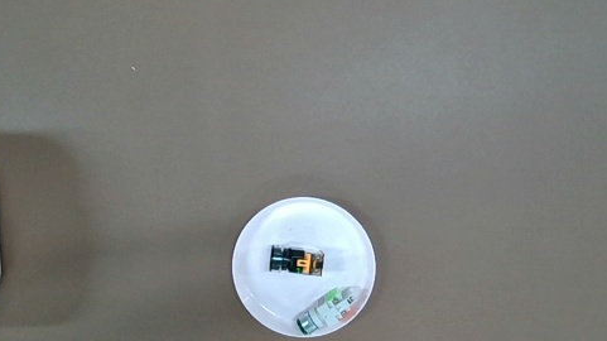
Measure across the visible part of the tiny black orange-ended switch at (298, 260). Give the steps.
Actual size: about 6.5 cm
Edges: (271, 258), (322, 263)
Size in pixels = sqrt((322 - 271)^2 + (263 - 258)^2) = 51 px
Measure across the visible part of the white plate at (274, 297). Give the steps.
Actual size: about 18.5 cm
Edges: (232, 267), (375, 267)
Size in pixels = 375 - 232 = 143 px
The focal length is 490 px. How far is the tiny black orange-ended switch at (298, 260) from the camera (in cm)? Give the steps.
Distance from the camera = focal length * actual size / size in pixels = 490 * 6.5 / 51 = 62.5 cm
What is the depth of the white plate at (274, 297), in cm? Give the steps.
Distance from the camera = focal length * actual size / size in pixels = 490 * 18.5 / 143 = 63.4 cm
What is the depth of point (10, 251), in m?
0.646
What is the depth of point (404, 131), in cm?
62.9
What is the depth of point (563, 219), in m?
0.639
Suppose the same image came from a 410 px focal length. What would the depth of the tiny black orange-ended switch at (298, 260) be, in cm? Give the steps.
Distance from the camera = focal length * actual size / size in pixels = 410 * 6.5 / 51 = 52.3 cm
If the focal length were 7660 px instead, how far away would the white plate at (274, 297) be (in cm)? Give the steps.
Distance from the camera = focal length * actual size / size in pixels = 7660 * 18.5 / 143 = 991.0 cm
